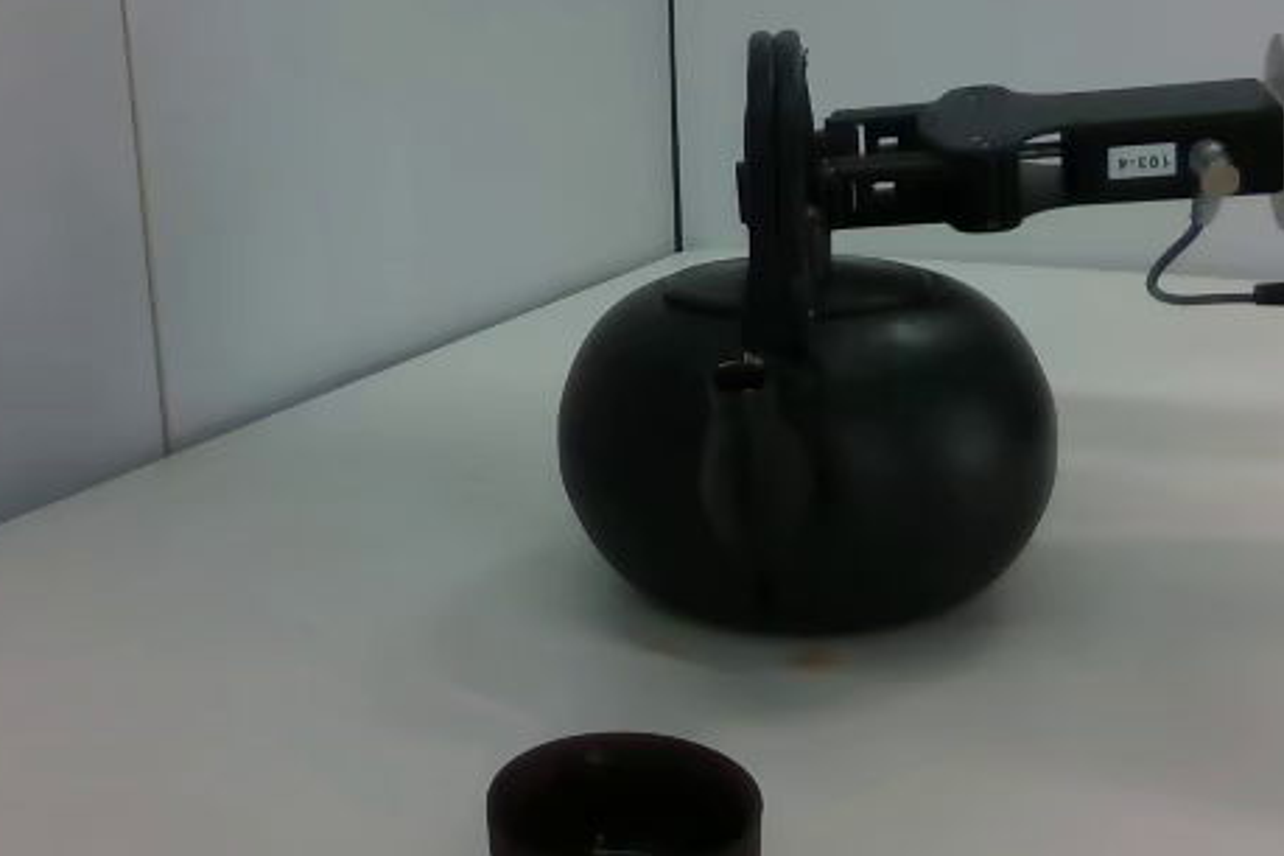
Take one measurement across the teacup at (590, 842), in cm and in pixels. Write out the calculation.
Actual size ≈ 4.9 cm
Endpoints: (490, 842), (759, 842)
Size in the image = 759 - 490 = 269 px
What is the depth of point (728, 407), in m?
0.39
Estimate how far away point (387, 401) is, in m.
0.72
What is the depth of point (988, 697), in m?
0.42
